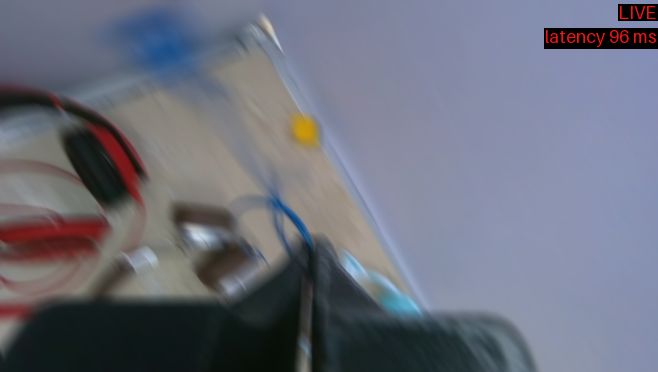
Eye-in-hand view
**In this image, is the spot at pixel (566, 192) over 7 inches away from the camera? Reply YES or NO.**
YES

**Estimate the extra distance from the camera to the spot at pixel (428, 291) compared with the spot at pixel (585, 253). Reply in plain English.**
9.6 inches more distance.

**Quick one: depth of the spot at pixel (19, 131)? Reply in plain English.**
The camera is 14.2 inches from the spot at pixel (19, 131).

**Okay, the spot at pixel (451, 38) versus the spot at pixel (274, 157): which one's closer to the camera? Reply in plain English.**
The spot at pixel (451, 38) is nearer the lens.

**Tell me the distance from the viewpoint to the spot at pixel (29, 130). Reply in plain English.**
14.4 inches.

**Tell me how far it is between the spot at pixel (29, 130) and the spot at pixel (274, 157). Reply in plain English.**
Approximately 11.8 inches.

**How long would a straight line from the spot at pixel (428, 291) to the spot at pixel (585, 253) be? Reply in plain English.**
About 12.1 inches apart.

